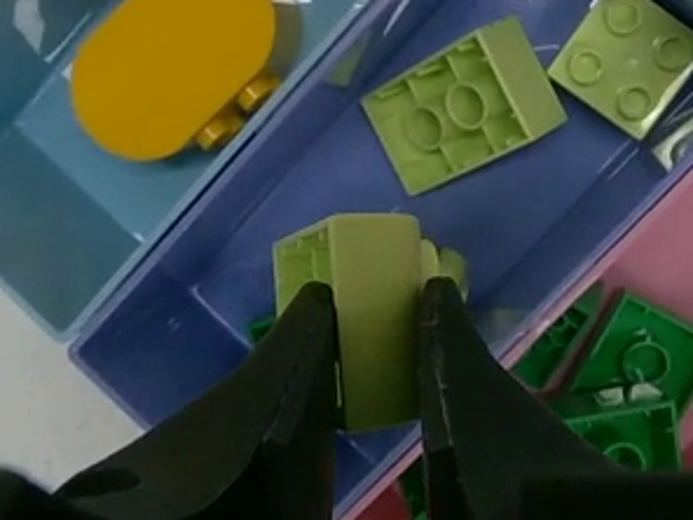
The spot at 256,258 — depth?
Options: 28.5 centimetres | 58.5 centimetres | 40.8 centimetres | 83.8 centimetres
28.5 centimetres

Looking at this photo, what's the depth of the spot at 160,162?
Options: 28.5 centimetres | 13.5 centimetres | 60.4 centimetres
28.5 centimetres

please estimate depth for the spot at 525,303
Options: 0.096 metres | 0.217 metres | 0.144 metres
0.217 metres

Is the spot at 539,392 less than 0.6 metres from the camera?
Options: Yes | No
Yes

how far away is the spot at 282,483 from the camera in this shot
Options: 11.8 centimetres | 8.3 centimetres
8.3 centimetres

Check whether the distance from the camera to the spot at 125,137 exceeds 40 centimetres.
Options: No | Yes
No

